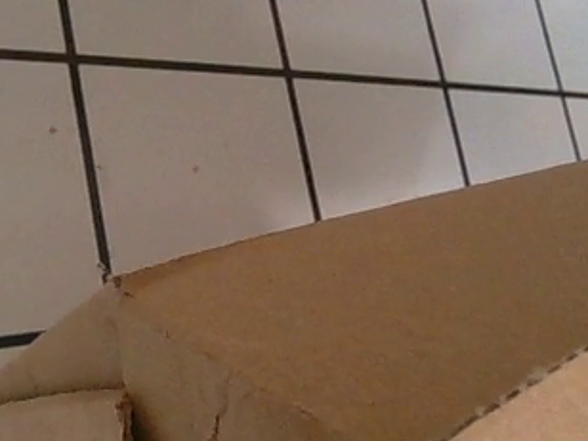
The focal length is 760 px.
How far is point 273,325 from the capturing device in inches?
3.79

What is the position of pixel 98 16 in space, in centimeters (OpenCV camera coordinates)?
(-7.5, -7.8, 28.6)

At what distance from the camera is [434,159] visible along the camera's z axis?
0.379 m

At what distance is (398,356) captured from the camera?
85 millimetres

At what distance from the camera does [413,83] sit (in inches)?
15.13

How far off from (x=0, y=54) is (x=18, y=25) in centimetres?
1.4

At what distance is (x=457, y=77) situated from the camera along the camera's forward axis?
0.406m

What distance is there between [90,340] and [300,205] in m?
0.208

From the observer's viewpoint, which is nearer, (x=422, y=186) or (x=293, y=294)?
(x=293, y=294)

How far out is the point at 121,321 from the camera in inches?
4.28

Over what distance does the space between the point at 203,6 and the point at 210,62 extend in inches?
0.97

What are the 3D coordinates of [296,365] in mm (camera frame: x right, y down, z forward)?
(0, 16, 85)

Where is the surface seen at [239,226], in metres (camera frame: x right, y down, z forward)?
(-0.022, 0.002, 0.299)

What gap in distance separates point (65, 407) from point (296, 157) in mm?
218

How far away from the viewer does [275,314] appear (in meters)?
0.100

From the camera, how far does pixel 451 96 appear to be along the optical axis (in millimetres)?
400

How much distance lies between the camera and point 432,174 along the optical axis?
37.5cm

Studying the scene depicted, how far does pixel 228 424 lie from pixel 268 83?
25.6 cm

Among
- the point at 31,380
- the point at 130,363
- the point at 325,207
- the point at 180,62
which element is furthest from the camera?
the point at 325,207

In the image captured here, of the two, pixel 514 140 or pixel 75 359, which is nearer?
pixel 75 359

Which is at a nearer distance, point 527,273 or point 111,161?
point 527,273

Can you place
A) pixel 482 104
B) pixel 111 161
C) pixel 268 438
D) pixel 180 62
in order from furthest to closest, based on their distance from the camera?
pixel 482 104 → pixel 180 62 → pixel 111 161 → pixel 268 438

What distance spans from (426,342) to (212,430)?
1.08 inches
